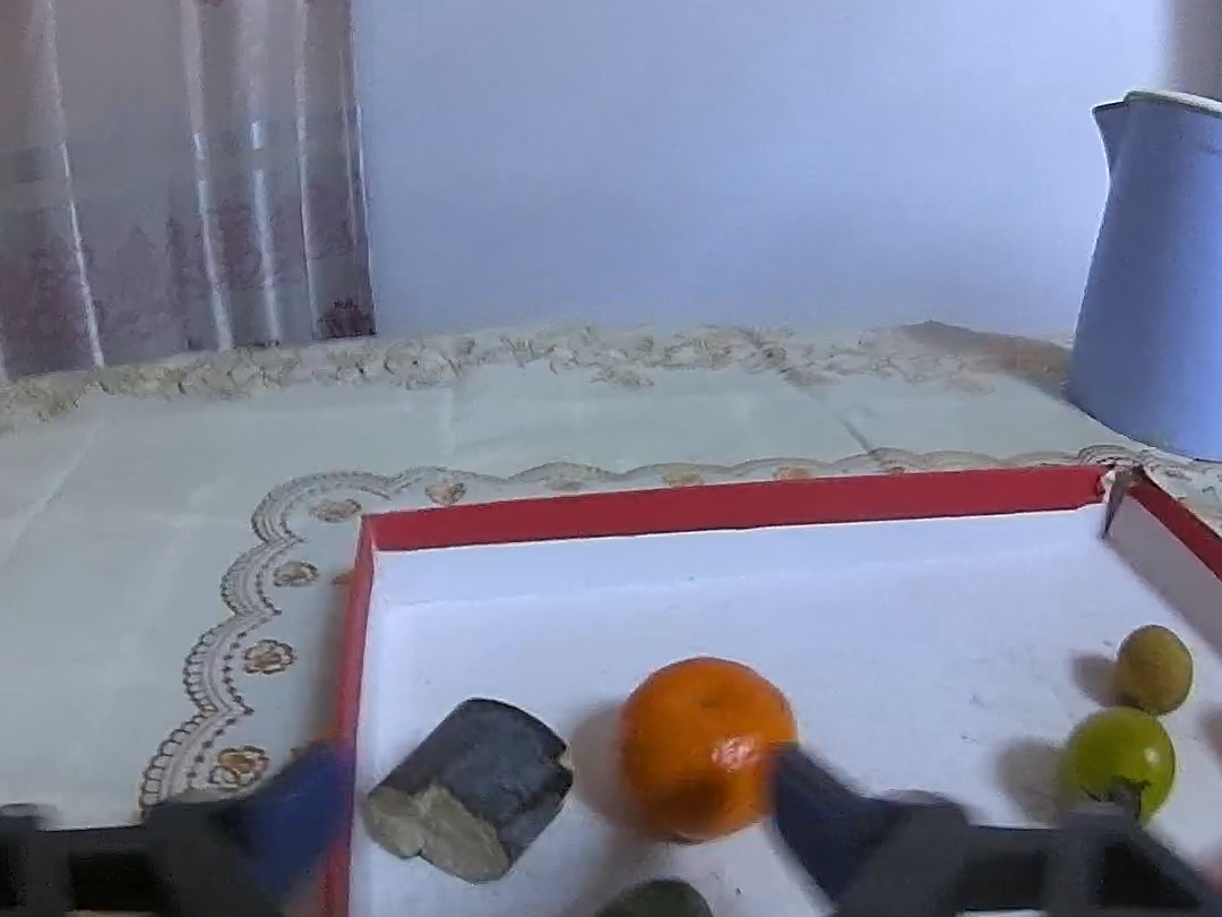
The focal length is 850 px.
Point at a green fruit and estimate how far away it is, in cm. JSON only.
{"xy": [1118, 754], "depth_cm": 17.5}
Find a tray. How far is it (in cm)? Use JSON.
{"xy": [941, 622], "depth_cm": 27.0}
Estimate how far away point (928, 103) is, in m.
0.892
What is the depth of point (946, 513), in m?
0.300
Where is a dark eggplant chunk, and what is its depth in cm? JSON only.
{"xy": [482, 785], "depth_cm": 17.1}
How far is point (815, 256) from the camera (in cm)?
104.1
